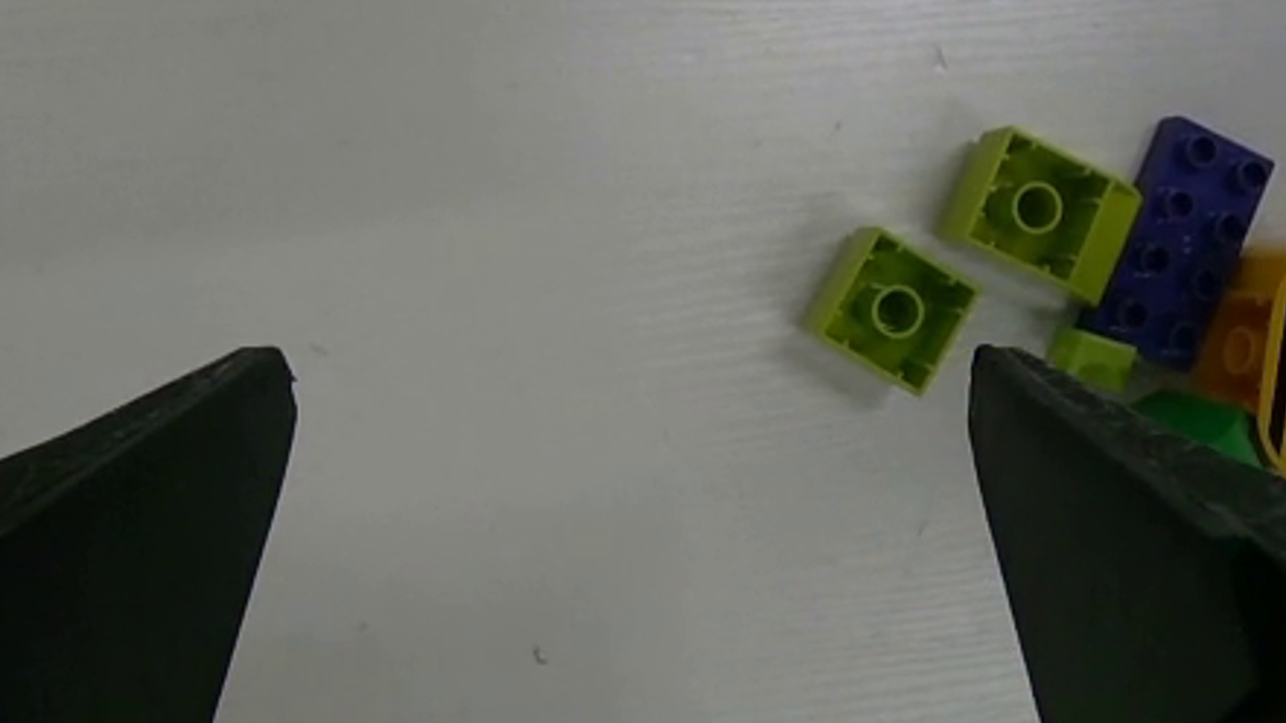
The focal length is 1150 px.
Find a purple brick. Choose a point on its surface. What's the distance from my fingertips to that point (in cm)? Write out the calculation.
Where the fingertips would meet: pixel (622, 371), depth ~ 14.9 cm
Purple brick: pixel (1199, 179), depth ~ 30.8 cm
Forward = object depth - fingertip depth = 30.8 - 14.9 = 15.9 cm
Right of the fingertips ~ 15.0 cm
Down from the fingertips ~ -3.5 cm
Distance = sqrt(forward**2 + right**2 + down**2) = sqrt(15.9**2 + 15.0**2 + (-3.5)**2) = 22.1 cm
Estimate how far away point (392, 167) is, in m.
0.293
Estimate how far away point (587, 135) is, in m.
0.298
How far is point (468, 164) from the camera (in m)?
0.295
